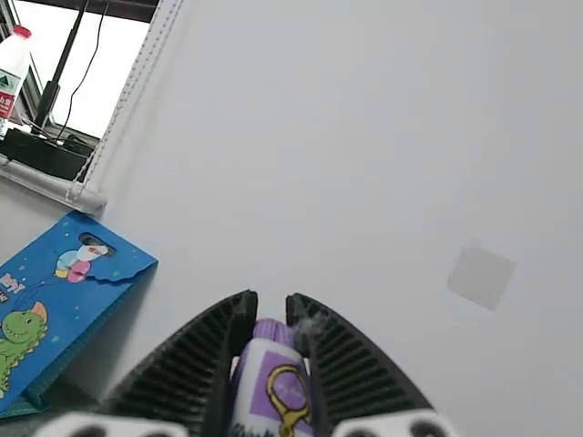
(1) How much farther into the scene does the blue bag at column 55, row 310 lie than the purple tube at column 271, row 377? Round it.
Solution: Close to 17 inches.
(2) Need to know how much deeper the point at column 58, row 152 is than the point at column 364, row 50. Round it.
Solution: 5 inches more distance.
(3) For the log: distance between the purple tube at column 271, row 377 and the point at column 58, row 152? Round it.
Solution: I'd say 28 inches.
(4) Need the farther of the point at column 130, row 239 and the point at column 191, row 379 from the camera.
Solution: That would be the point at column 130, row 239.
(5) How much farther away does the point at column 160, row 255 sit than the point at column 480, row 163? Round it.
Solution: Estimated 4 inches.
